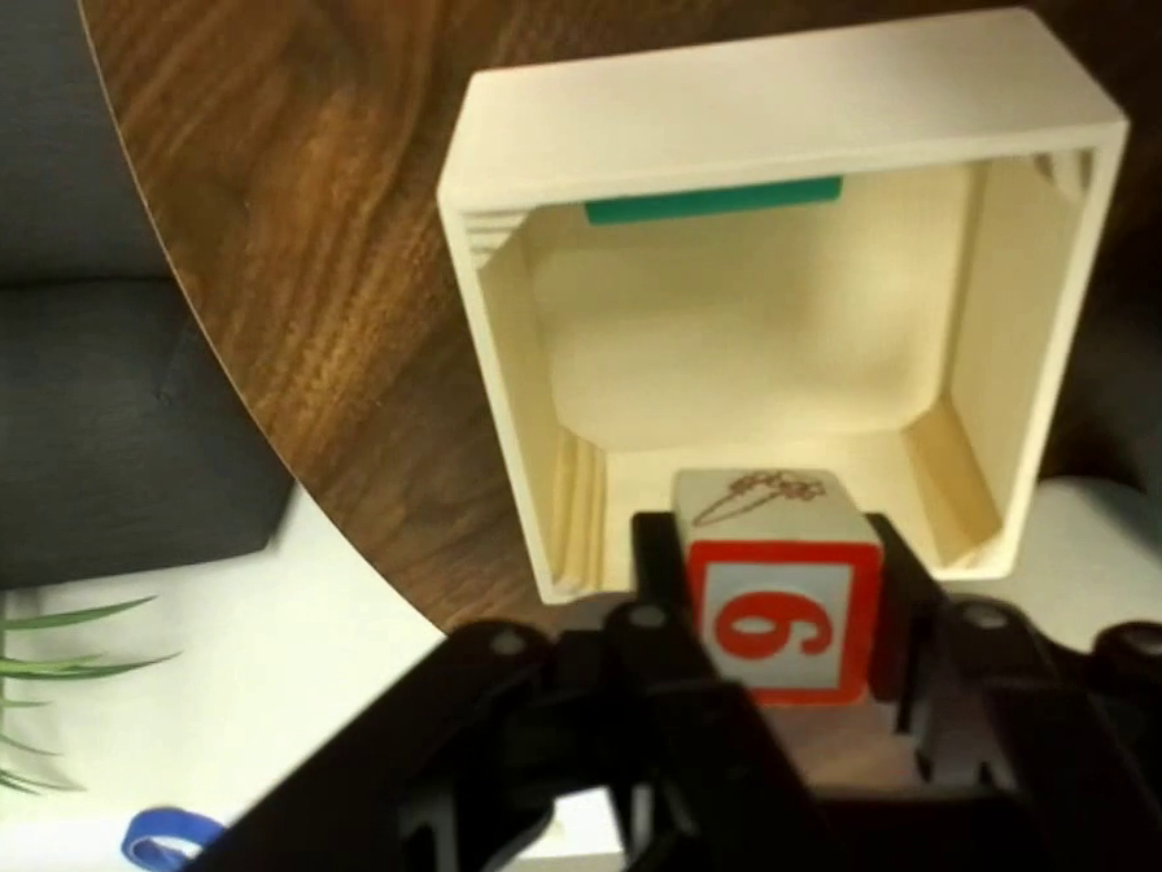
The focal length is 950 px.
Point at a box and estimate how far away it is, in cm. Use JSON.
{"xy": [746, 325], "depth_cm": 28.7}
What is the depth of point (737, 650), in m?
0.150
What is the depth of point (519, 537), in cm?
35.7
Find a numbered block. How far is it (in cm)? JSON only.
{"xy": [780, 618], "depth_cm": 14.8}
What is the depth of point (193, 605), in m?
1.124
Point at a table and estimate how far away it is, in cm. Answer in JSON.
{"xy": [330, 284], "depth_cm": 28.1}
